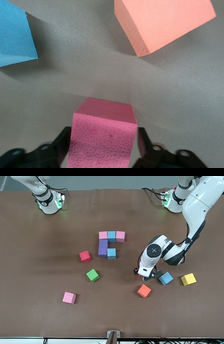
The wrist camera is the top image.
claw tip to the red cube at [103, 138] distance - 4.1 cm.
